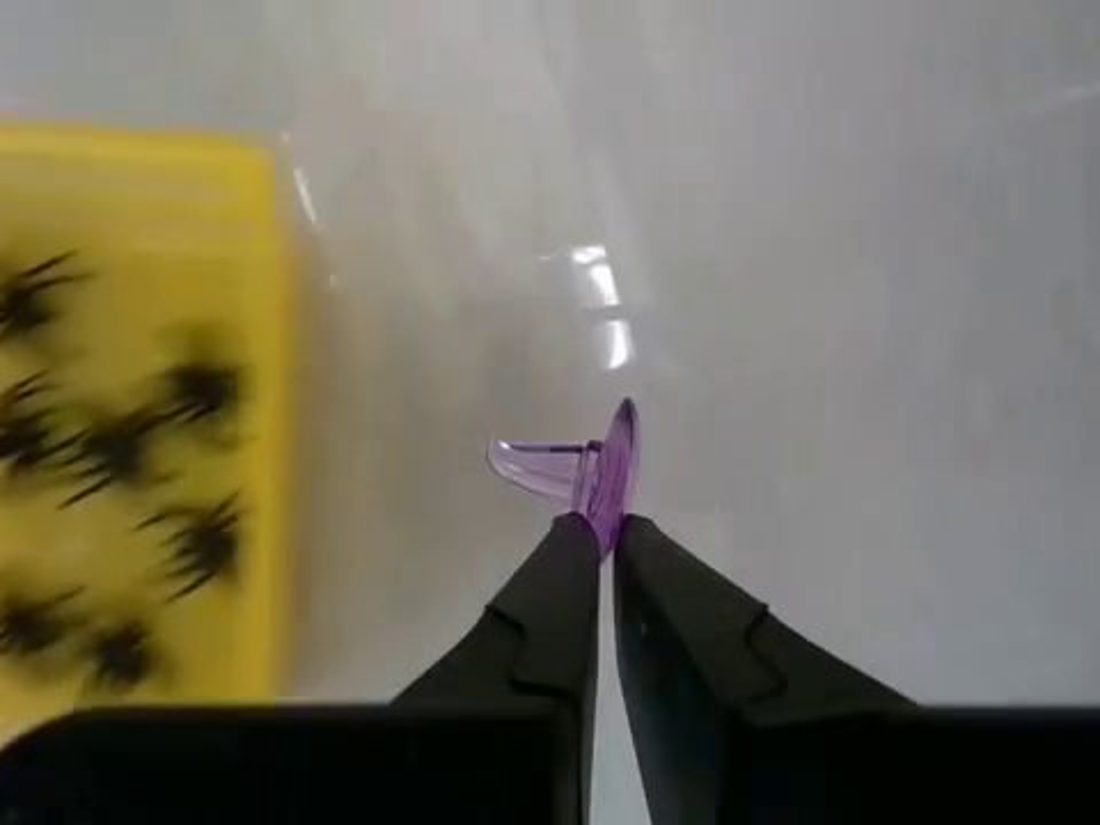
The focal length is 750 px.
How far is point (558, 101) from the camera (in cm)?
18.7
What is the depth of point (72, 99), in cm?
18.4
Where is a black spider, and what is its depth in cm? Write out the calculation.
Location: (202, 541)
Edge pixels: (187, 508), (212, 579)
Size in the image = sqrt((212 - 187)^2 + (579 - 508)^2) = 75 px
Actual size: about 2.0 cm
Depth = focal length * actual size / size in the image = 750 * 2.0 / 75 = 20.0 cm
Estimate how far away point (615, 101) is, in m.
0.188
